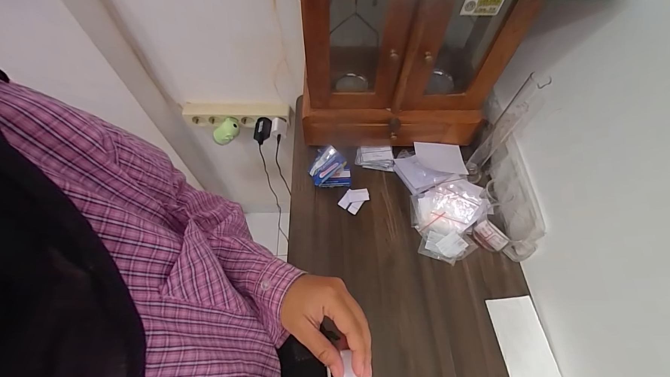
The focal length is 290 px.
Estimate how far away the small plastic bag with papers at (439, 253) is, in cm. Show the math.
Edges: (422, 236), (472, 252)
True size ≈ 10.1 cm
Size in the image = √((472 − 422)² + (252 − 236)²) = 52 px
Distance from the camera = focal length × true size ÷ size in the image = 290 × 10.1 ÷ 52 = 56.3 cm
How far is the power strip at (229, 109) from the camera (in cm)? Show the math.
Edges: (182, 115), (290, 115)
True size ≈ 30.8 cm
Size in the image = 290 − 182 = 108 px
Distance from the camera = focal length × true size ÷ size in the image = 290 × 30.8 ÷ 108 = 82.7 cm
